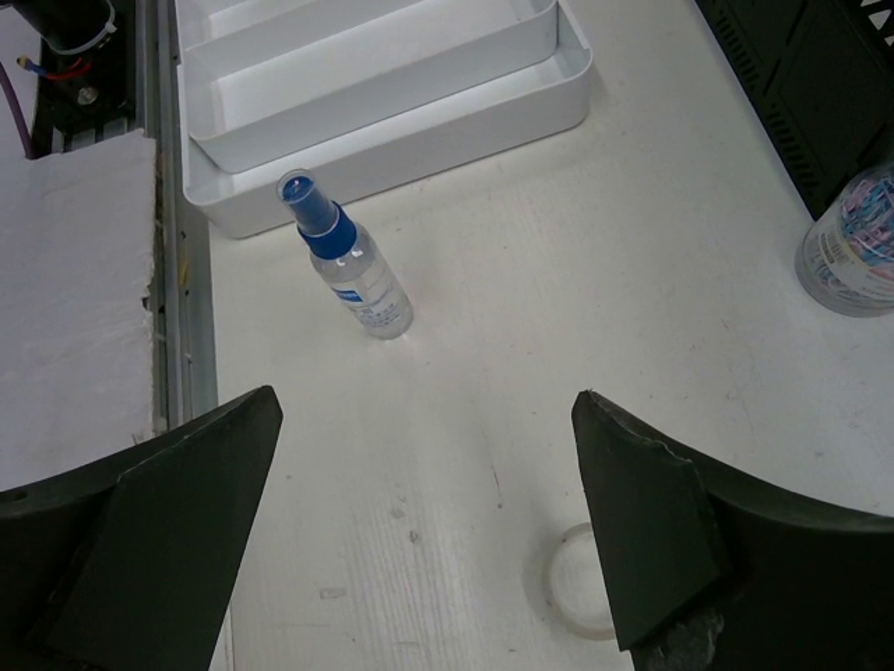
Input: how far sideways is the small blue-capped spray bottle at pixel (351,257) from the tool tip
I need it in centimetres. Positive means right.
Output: -3.9
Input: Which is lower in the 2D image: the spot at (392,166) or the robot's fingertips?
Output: the robot's fingertips
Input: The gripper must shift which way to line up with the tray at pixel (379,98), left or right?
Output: left
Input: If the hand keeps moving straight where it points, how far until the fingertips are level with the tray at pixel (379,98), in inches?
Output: 11.1
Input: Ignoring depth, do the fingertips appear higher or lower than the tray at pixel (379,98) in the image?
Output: lower
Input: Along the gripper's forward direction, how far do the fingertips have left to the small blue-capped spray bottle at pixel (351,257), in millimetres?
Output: 108
